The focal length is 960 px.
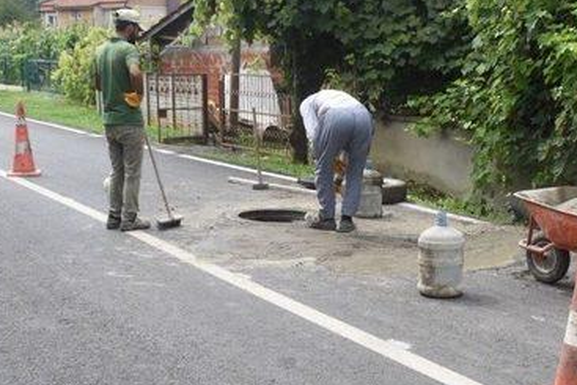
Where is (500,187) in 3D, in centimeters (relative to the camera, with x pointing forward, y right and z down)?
(1031, 231, -5)

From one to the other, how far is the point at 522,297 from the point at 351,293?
1228 millimetres

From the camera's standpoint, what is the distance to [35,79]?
42885 millimetres

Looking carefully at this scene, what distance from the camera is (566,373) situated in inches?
176

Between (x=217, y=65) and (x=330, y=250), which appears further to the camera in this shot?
(x=217, y=65)

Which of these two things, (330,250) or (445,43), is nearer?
(330,250)

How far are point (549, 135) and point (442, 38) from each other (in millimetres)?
3666

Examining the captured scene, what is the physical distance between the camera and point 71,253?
326 inches

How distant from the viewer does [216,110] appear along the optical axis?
19.7m

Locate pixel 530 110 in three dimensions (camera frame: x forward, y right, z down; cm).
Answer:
(994, 253, -86)

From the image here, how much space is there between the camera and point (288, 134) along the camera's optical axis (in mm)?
17258

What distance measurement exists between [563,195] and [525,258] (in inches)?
27.6

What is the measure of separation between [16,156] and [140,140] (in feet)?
16.7

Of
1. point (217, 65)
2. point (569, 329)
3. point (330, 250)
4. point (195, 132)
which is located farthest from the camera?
point (217, 65)

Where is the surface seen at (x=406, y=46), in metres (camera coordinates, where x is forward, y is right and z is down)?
(13.17, 1.62, -2.00)

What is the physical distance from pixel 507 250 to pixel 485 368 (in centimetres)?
348

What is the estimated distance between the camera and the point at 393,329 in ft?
19.3

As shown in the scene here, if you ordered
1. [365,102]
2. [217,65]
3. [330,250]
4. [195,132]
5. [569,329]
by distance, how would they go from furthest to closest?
[217,65] > [195,132] > [365,102] > [330,250] > [569,329]

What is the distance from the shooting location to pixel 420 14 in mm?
13645

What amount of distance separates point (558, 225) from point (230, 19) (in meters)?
10.1

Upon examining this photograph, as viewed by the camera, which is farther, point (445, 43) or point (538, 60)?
point (445, 43)

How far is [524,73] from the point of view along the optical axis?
9.57 metres

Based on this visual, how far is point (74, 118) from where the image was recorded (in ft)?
85.3
